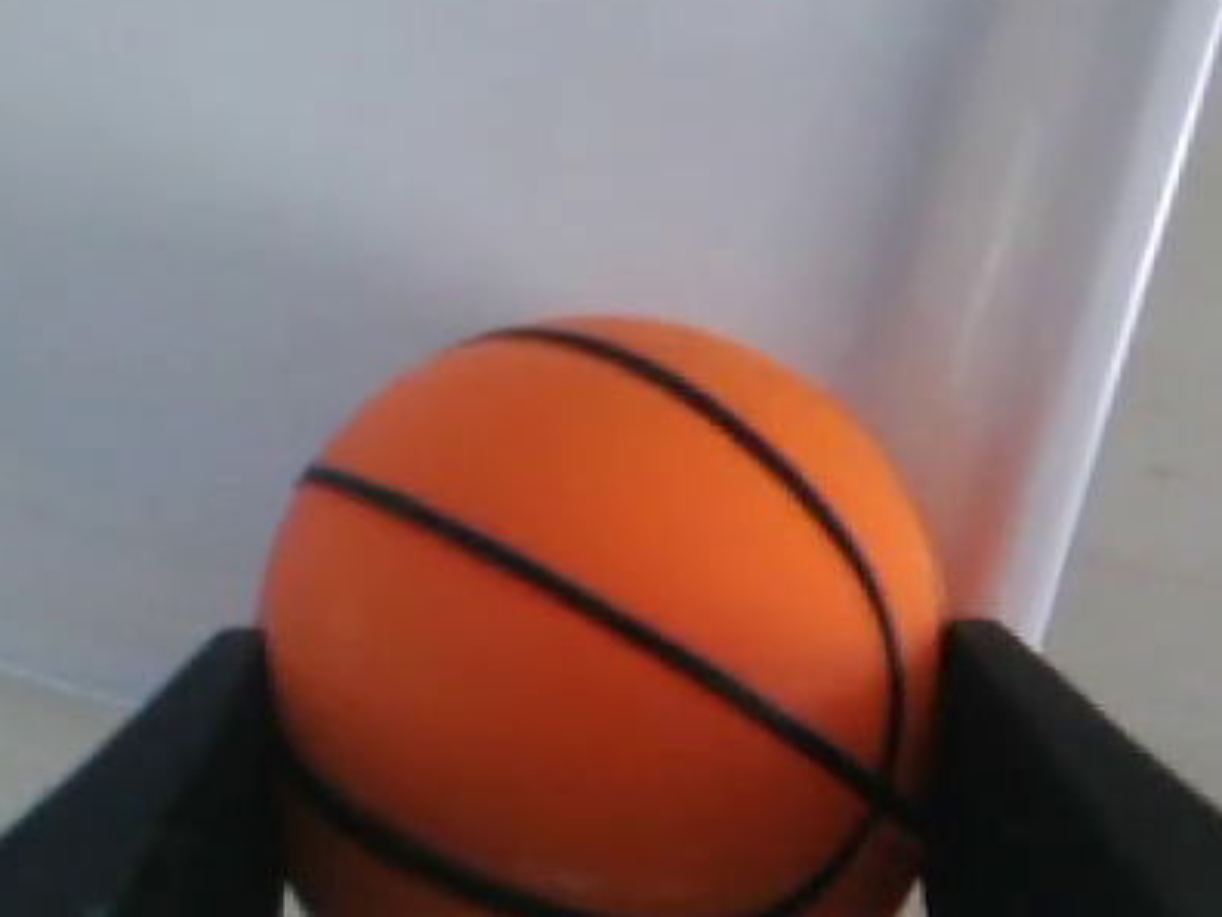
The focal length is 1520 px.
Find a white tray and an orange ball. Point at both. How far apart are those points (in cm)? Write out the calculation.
White tray: at (140, 44), depth: about 16.7 cm
Orange ball: at (600, 591), depth: about 10.1 cm
Offset across the image: about 7.0 cm
Depth offset = 16.7 - 10.1 = 6.6 cm
Distance = sqrt(offset across the image^2 + depth offset^2) = sqrt(7.0^2 + 6.6^2) = 9.6 cm
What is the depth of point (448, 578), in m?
0.10
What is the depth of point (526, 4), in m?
0.16
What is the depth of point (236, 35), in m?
0.16
